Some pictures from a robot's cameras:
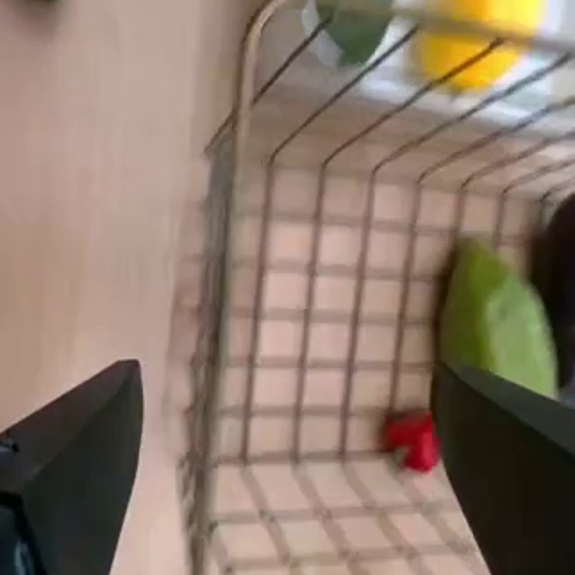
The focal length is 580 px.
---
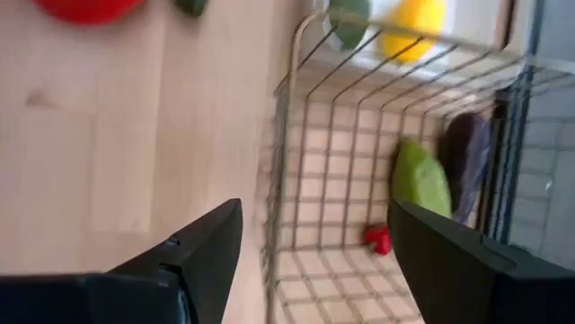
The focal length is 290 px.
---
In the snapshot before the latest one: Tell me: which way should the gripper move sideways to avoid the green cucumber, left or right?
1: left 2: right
1: left
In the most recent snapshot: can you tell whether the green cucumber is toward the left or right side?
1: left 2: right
2: right
